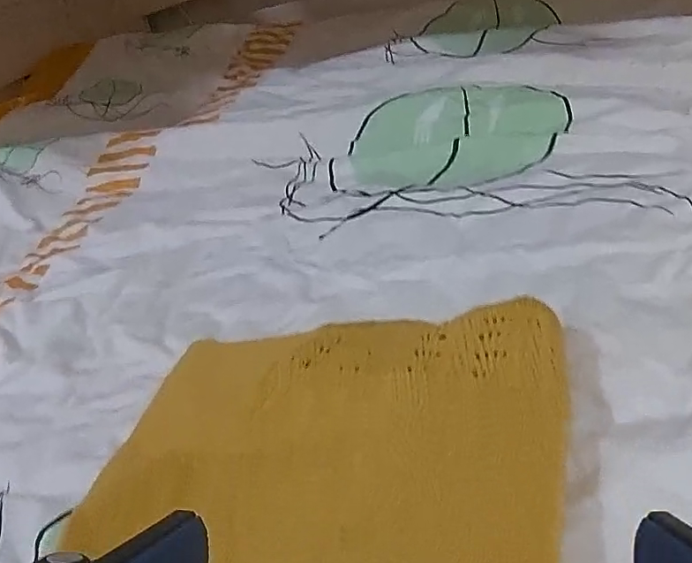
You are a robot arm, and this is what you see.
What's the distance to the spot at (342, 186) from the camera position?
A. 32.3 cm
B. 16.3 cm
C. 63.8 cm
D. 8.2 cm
C.
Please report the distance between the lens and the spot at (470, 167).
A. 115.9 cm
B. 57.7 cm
B.
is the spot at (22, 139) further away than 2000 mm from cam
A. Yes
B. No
B.
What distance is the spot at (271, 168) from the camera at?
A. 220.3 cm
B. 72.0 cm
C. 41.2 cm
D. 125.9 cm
B.
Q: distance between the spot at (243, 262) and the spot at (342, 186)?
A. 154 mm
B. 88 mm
A.
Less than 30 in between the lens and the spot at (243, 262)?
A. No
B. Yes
B.
